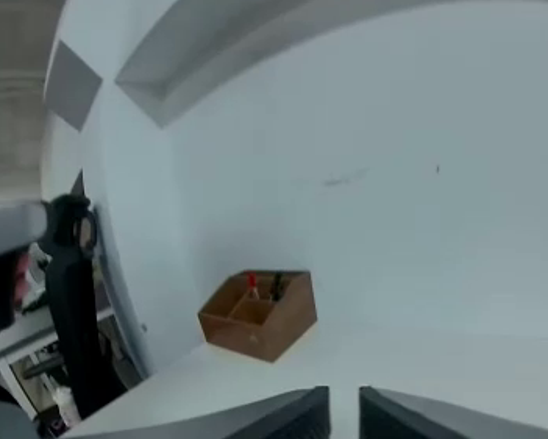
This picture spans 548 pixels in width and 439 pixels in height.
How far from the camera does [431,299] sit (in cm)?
32.4

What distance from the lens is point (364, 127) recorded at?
0.38 meters

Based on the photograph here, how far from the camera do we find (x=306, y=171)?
463mm

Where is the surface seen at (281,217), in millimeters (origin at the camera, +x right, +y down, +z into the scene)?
(16, -4, 513)

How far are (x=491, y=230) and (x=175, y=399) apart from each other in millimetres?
573

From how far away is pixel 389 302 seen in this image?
37.3 centimetres

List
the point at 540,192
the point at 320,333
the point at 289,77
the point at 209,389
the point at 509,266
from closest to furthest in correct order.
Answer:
the point at 540,192, the point at 509,266, the point at 209,389, the point at 320,333, the point at 289,77

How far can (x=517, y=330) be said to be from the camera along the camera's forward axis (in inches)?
8.76

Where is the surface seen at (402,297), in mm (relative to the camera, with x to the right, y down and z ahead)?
(224, 134, 358)

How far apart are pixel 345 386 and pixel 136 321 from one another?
2.182ft

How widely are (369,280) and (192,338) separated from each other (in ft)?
2.14

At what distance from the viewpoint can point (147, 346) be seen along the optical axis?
65.9cm

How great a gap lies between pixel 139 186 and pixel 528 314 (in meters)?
0.99

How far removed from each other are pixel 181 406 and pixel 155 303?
0.45 m

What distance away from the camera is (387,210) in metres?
0.37

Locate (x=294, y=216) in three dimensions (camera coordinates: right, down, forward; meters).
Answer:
(0.041, -0.007, 0.491)

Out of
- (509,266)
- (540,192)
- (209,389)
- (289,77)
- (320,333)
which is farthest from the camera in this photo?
(289,77)

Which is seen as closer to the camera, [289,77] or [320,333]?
[320,333]

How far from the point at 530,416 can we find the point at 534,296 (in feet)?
0.65

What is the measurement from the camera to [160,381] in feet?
1.21

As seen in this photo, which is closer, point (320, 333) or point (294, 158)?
point (320, 333)

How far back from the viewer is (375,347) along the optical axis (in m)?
0.33

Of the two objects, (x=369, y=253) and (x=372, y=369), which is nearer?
(x=372, y=369)
